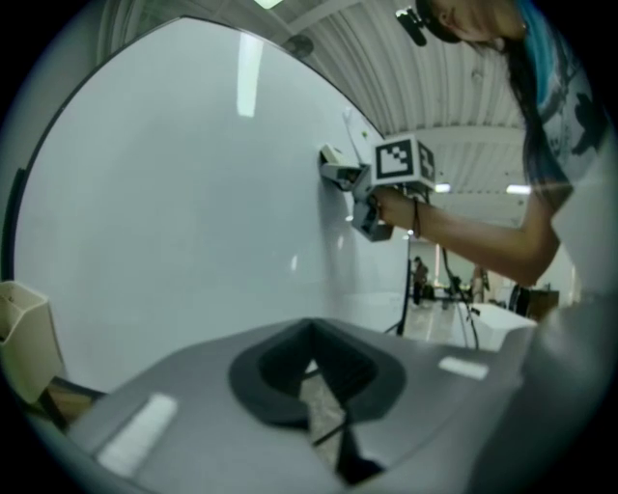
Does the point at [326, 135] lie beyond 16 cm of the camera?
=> Yes
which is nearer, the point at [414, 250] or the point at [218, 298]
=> The point at [218, 298]
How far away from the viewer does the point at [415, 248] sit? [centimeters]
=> 547.9 cm
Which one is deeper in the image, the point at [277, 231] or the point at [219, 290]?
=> The point at [277, 231]
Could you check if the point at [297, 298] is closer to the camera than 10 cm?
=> No
